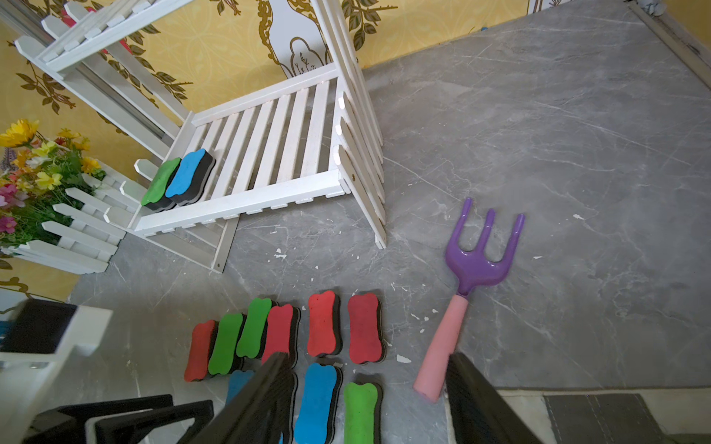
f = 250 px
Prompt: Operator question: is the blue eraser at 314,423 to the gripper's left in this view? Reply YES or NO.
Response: YES

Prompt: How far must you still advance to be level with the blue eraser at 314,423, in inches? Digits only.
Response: 3.2

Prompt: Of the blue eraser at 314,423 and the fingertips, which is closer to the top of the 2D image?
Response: the fingertips

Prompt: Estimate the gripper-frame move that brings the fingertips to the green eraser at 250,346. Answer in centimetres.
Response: 14.4 to the left, then 18.2 down, then 15.4 forward

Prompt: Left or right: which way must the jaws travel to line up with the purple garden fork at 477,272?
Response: right

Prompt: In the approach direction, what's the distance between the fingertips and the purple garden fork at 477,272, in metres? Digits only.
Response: 0.171

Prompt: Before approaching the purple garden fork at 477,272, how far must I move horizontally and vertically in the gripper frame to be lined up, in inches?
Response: 5.1 to the right, then 3.4 down

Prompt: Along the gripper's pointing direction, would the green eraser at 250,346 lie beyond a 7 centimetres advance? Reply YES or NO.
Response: YES

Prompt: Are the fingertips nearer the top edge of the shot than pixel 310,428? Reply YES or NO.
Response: YES

